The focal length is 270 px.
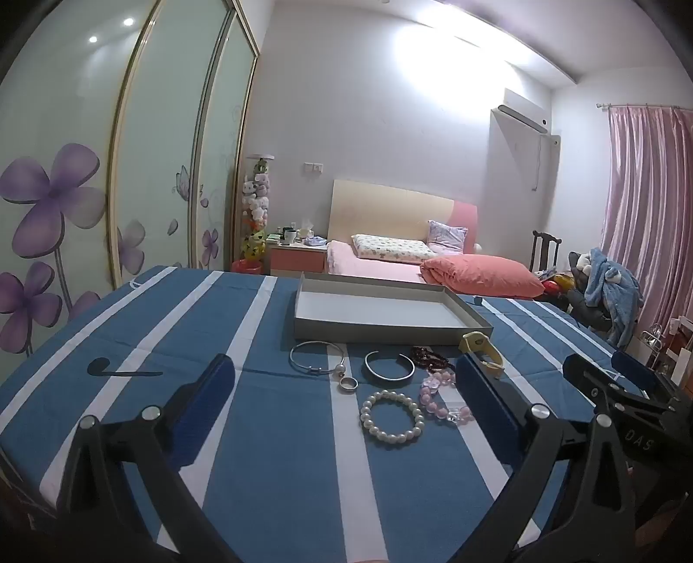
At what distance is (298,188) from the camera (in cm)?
228.0

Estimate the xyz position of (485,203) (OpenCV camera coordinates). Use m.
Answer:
(1.499, -0.839, 2.517)

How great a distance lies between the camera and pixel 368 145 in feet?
7.282

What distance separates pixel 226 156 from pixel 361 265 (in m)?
1.385

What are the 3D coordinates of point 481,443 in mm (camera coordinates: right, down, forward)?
(140, 167, 212)

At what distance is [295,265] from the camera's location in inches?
84.58

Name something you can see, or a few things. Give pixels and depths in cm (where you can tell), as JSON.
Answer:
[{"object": "pink bead bracelet", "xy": [427, 396]}, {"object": "yellow watch", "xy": [482, 348], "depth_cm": 37.5}, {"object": "pearl bracelet", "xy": [364, 411]}, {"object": "wide cuff", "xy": [388, 378], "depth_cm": 31.4}, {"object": "thin silver bangle", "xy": [340, 369]}, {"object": "empty shallow grey box", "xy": [382, 333], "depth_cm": 37.6}]

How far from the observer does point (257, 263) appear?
7.060 feet

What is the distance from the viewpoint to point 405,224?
7.937 ft

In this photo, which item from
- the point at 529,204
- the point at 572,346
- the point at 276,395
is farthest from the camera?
the point at 529,204

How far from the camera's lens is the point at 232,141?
6.063 ft

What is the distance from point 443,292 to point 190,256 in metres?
1.524

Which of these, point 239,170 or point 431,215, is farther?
point 431,215

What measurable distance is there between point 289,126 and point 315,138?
0.258m

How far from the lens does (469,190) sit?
2453 millimetres

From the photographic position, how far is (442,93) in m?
2.080

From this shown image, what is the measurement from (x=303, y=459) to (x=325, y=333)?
0.644 ft

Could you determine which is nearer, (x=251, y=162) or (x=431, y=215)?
(x=251, y=162)
